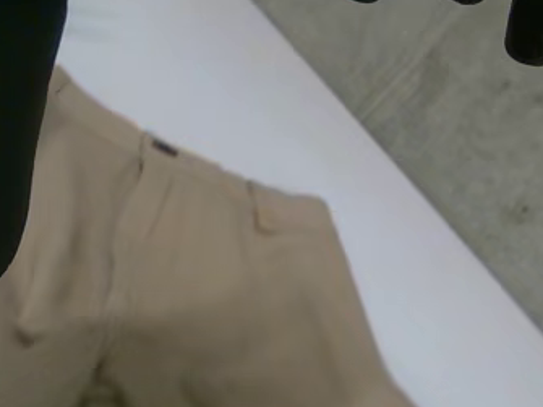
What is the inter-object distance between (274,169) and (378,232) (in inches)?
4.67

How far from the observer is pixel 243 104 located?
627 mm

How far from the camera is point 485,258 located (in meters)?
0.705

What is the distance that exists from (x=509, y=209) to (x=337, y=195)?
21.4 centimetres

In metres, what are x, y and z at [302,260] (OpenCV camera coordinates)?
(0.023, 0.042, 0.475)

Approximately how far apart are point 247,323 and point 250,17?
0.501 metres

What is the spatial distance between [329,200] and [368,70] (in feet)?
0.783

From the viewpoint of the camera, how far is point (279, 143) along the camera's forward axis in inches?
24.18

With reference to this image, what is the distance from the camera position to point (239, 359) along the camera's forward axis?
0.372 metres

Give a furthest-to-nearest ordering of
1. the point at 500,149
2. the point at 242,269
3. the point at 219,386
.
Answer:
the point at 500,149 → the point at 242,269 → the point at 219,386

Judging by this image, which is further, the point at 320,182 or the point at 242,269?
the point at 320,182

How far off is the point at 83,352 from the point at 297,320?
0.489 ft

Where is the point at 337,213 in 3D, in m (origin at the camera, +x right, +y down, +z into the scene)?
(0.061, 0.009, 0.581)

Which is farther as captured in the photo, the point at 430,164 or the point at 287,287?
the point at 430,164

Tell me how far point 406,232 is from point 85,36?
0.347 metres

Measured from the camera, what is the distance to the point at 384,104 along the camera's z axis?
2.472ft

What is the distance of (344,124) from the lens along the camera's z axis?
2.437 ft

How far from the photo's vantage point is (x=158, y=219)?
42.3cm

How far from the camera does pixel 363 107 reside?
76.9cm

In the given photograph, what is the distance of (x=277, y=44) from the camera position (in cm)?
78.8

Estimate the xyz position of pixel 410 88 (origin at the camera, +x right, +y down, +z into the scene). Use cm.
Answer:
(16.1, -13.3, 73.2)

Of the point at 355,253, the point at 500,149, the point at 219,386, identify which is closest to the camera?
the point at 219,386

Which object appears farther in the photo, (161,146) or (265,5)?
(265,5)
